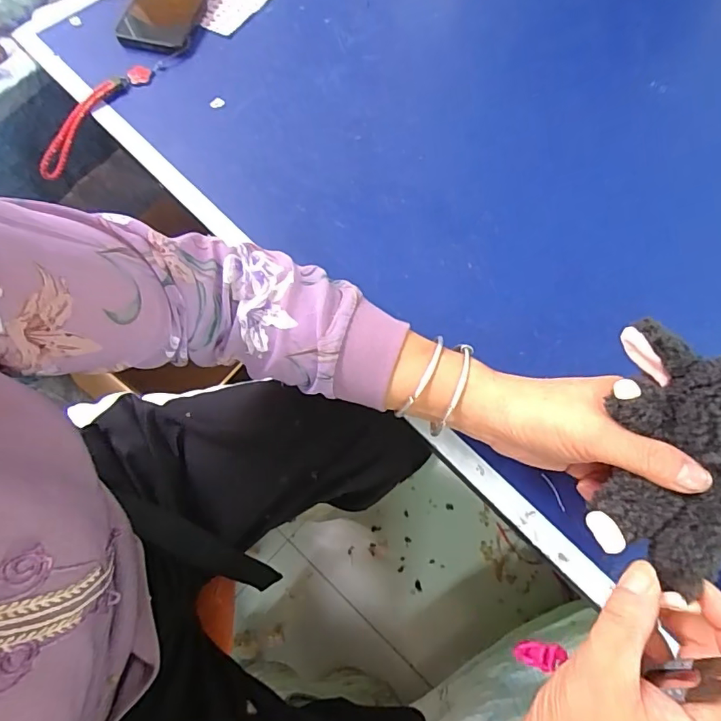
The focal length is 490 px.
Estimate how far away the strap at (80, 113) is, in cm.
50.6
